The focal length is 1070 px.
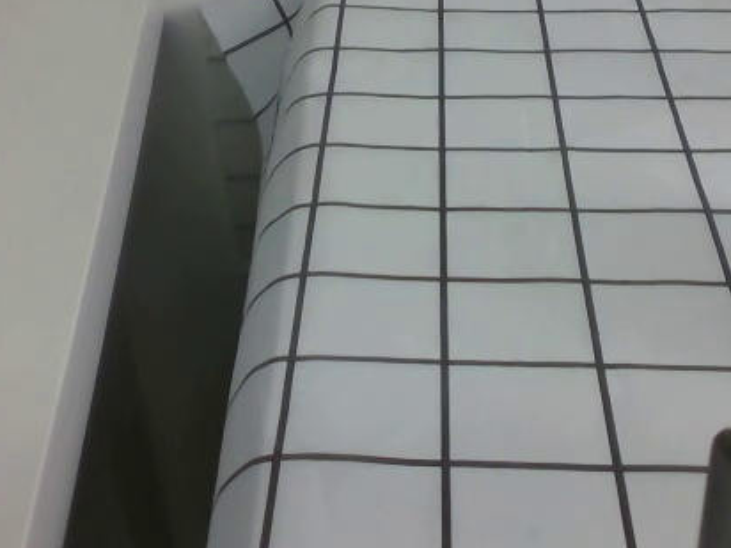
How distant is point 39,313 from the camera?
372 mm

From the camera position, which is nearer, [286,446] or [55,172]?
[286,446]

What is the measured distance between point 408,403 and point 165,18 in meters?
0.328

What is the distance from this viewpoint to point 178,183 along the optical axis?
2.038 feet

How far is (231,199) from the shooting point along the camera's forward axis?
2.070 ft

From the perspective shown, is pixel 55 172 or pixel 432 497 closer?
pixel 432 497

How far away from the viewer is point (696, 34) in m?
0.493

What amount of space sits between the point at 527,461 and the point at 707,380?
0.215 ft

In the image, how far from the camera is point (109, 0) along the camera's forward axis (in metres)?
0.539

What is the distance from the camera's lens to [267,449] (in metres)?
0.317

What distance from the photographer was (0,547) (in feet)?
0.987

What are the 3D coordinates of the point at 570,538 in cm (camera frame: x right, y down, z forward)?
(5.5, 7.1, 29.1)

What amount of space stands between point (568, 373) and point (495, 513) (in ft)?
0.191

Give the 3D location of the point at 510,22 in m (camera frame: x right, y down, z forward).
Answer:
(0.069, -0.121, 0.508)

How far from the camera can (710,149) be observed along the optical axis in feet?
1.387

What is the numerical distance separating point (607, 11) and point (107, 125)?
242 millimetres

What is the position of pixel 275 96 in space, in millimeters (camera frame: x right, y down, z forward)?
(-48, -95, 566)

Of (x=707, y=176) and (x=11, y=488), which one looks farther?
(x=707, y=176)

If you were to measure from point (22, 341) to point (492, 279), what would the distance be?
160mm

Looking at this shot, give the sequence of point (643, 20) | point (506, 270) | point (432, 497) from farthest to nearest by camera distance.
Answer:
1. point (643, 20)
2. point (506, 270)
3. point (432, 497)

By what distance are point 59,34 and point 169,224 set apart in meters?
0.149

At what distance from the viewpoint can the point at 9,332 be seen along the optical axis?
1.197 ft

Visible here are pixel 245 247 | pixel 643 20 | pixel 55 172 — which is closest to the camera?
pixel 55 172
